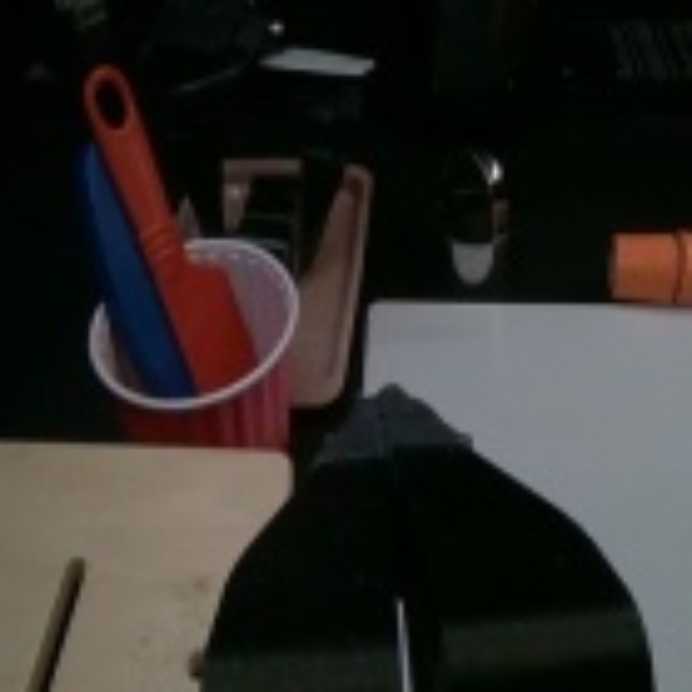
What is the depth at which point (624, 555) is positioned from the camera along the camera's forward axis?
0.374 meters

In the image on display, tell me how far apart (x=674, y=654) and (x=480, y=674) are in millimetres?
301

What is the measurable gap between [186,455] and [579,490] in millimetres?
211

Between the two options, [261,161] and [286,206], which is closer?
[286,206]

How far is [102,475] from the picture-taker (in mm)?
291

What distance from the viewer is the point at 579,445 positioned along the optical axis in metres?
0.417

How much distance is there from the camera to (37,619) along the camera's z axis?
0.255m

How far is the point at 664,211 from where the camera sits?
0.540 m

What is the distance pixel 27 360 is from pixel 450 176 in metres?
0.281

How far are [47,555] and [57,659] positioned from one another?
0.030m

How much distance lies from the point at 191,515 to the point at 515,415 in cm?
21.6

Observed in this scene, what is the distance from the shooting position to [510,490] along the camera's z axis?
0.105 metres

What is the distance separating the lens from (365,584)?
0.292 feet

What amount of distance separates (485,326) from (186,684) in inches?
11.36

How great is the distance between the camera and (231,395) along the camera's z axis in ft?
1.088

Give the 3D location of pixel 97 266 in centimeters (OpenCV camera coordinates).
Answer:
(-11.1, -2.7, 34.6)

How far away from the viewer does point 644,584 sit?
14.30 inches

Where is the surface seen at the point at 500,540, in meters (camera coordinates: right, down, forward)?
(0.019, 0.018, 0.096)

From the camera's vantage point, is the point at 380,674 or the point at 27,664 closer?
the point at 380,674

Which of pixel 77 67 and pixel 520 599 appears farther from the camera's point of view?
pixel 77 67

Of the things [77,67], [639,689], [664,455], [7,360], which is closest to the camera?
[639,689]

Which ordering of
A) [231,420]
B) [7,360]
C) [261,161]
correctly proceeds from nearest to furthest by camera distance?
[231,420], [7,360], [261,161]

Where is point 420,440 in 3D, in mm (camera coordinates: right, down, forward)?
(11, 11, 118)
